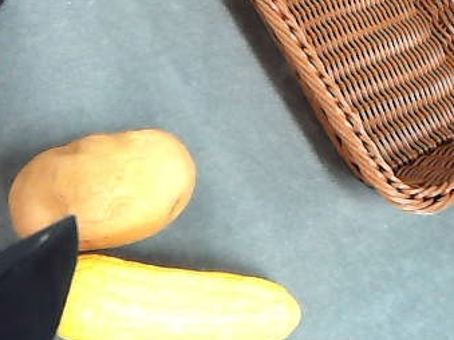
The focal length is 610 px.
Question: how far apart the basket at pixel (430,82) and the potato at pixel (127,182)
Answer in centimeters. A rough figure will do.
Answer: 26 cm.

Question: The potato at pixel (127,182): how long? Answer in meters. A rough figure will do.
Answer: 0.09 m.

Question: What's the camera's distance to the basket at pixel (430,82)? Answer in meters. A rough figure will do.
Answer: 0.47 m.

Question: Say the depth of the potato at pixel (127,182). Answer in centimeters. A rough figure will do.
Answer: 30 cm.

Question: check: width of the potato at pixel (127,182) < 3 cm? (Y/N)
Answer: N.

